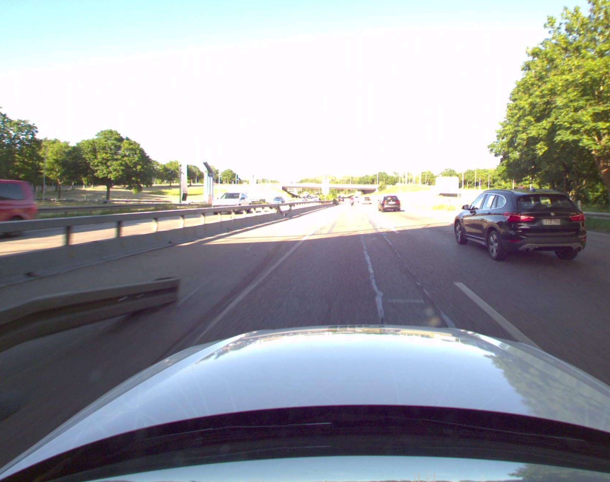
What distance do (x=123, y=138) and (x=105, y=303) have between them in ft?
257

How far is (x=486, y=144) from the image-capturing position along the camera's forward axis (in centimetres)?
4170

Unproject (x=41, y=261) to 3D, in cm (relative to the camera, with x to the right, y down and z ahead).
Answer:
(-437, 28, 673)

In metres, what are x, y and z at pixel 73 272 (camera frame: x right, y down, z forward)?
(-4.01, 0.48, 6.98)

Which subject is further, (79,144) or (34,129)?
(79,144)

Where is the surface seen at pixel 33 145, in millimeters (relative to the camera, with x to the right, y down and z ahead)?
(-42185, -15284, 60374)

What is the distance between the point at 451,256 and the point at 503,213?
1.70 metres

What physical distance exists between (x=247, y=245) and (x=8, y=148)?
66.9m

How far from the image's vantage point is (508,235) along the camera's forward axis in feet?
22.4

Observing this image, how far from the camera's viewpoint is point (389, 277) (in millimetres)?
6466

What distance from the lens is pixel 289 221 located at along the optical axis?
1981 centimetres

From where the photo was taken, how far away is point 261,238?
1230 cm

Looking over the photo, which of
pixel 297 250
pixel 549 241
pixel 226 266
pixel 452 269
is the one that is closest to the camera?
pixel 549 241

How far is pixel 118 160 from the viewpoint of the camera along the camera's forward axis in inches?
2686

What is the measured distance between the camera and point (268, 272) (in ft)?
24.0

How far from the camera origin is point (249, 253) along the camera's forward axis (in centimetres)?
947

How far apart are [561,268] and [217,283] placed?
6.51m

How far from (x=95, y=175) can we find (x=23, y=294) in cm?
7092

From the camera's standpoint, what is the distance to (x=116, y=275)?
6767mm

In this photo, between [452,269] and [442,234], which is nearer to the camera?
[452,269]

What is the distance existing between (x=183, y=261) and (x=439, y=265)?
5.54m

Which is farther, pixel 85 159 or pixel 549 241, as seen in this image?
pixel 85 159

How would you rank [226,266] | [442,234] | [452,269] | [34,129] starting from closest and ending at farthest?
[452,269] → [226,266] → [442,234] → [34,129]
